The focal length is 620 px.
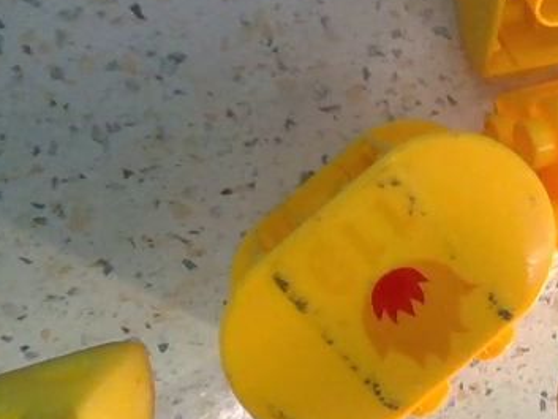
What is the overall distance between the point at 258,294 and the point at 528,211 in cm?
4.7

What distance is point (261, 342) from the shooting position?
0.105m

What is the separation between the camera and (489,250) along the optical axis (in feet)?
0.335

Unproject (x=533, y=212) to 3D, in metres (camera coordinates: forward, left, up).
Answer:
(0.101, -0.043, -0.001)

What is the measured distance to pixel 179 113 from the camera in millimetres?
128

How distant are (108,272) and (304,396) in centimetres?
5.2

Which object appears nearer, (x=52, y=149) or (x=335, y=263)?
(x=335, y=263)

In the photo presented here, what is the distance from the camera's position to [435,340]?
10.5cm

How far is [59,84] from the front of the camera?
0.415 ft

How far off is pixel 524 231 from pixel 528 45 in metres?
0.040

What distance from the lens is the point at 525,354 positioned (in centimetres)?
14.1

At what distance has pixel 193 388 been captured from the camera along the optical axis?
0.140m

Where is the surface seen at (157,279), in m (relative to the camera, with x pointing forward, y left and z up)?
(0.135, 0.025, -0.014)

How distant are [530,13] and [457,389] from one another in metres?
0.085

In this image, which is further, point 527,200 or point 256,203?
point 256,203

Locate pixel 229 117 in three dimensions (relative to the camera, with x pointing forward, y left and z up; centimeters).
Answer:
(12.8, 1.0, 1.9)

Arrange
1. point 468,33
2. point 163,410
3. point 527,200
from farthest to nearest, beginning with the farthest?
point 163,410, point 468,33, point 527,200

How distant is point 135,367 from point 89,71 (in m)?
0.063

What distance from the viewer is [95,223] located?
5.21 inches

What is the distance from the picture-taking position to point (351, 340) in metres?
0.105

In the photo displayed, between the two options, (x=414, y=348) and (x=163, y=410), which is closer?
(x=414, y=348)

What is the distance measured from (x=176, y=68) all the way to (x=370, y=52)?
40mm

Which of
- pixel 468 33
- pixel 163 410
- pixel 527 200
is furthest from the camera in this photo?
pixel 163 410
